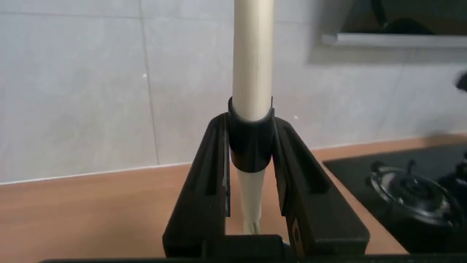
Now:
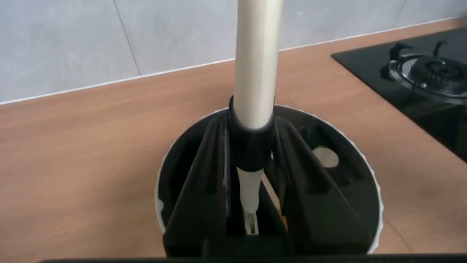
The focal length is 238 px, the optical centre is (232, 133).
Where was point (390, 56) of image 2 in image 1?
[371, 169]
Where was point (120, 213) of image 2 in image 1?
out of view
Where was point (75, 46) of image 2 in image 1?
[111, 137]
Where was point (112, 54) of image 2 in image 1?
[139, 145]
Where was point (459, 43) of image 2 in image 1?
[428, 161]
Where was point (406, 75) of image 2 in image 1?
[385, 189]
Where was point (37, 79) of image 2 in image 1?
[71, 159]
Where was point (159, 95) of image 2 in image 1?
[174, 186]
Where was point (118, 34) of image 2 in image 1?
[148, 131]
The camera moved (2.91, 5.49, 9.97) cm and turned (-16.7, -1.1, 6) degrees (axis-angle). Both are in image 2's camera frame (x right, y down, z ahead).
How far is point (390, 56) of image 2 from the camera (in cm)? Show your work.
In image 1: (371, 169)
Lens distortion: small
Corrected for the turn = (371, 169) rotated by (16.7, 1.1, -6) degrees = (378, 84)
Parallax in y = 84 − 56 = 28 px
Pixels from centre = 84 − 133 = -49 px
Depth = (focal length × move down − pixels from centre × move ahead) ÷ parallax = (238 × 5.49 − (-49) × 9.97) ÷ 28 = (1306.62 − (-488.53)) ÷ 28 = 1795.15 ÷ 28 = 64.1 cm
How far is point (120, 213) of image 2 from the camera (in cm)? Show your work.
In image 1: out of view, so can't triangulate
Depth by eye ≈ 33.1 cm
